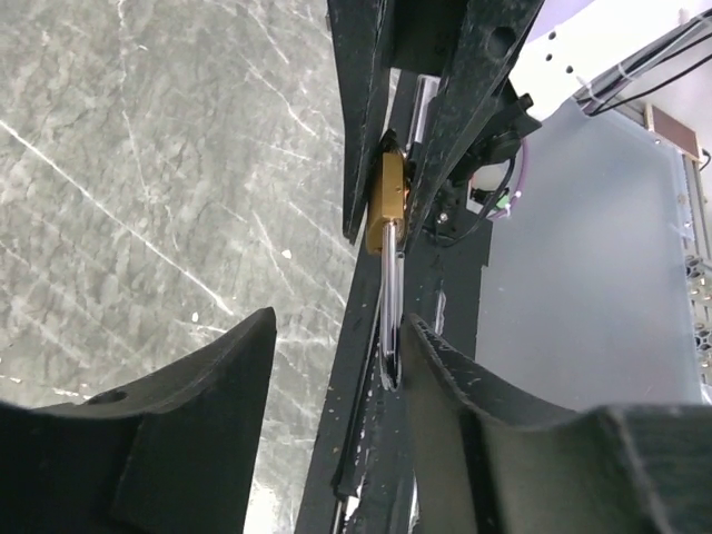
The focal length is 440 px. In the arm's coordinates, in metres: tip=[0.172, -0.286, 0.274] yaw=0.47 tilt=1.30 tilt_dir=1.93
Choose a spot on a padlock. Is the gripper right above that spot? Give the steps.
Padlock: at (385, 200)
Spot straight below the gripper: (238, 398)
Gap right in the image ≈ 0.008 m
Gap up in the image ≈ 0.035 m
Image right, in the arm's axes = (cos(yaw), sin(yaw)) = (cos(0.47), sin(0.47)) = (0.892, 0.453)
Image up, in the arm's axes = (-sin(yaw), cos(yaw)) = (-0.453, 0.892)
Move = gap right * image right + gap up * image up = 0.008 * (0.892, 0.453) + 0.035 * (-0.453, 0.892) = (-0.009, 0.035) m
Goal = tip + move = (0.172, -0.286) + (-0.009, 0.035) = (0.163, -0.251) m
Distance to move = sqrt((-0.009)^2 + 0.035^2) = 0.036 m
Lined up (within 0.02 m)? 0.036 >= 0.02, so no
